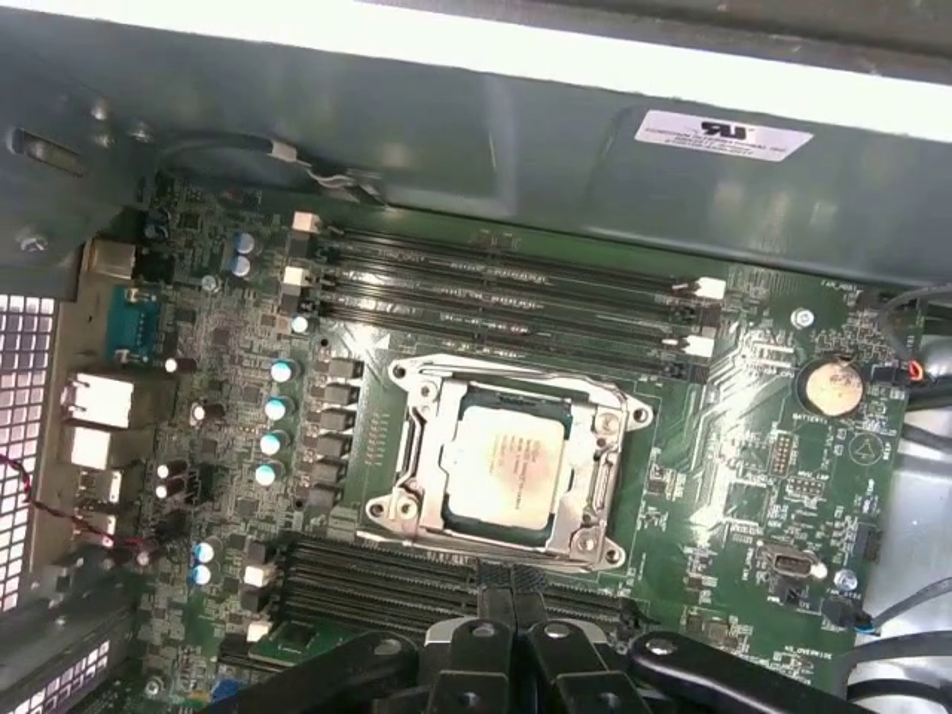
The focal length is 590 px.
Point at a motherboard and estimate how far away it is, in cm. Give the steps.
Location: (421, 394)
Endpoints: (157, 445), (902, 418)
Span in pixels = √((902 − 157)² + (445 − 418)²) = 745 px
True span ≈ 29.4 cm
Distance from the camera = focal length × true span / span in pixels = 590 × 29.4 / 745 = 23.3 cm
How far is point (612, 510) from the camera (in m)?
0.230
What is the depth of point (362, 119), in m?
0.148
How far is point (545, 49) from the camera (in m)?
0.078
